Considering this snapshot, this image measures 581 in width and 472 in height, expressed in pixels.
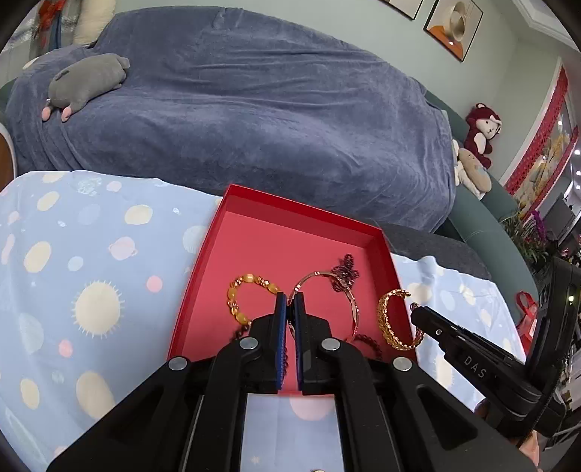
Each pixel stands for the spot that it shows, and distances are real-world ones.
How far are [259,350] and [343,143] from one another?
94.8 cm

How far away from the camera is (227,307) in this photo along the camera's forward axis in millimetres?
232

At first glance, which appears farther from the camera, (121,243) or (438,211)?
(438,211)

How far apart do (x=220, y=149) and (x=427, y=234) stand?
65.9 centimetres

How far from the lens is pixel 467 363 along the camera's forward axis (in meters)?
0.097

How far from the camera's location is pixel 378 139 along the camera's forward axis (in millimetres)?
1036

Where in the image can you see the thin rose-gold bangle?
(328,291)

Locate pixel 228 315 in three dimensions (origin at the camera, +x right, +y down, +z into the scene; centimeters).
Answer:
(-6.5, 8.3, 22.6)

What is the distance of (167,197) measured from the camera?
1.034 feet

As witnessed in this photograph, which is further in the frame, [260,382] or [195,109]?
[195,109]

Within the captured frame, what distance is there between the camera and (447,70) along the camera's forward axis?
1.205m

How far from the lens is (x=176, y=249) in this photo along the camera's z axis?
26.0cm

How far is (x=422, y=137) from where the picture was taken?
1.091 metres

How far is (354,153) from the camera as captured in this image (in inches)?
34.25

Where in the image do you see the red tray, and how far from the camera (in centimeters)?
(290,209), 32.8 centimeters

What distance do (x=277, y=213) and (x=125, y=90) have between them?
3.412 feet

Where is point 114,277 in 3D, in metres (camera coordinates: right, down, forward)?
(-0.200, 0.047, 0.202)

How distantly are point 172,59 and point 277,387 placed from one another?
4.297 ft
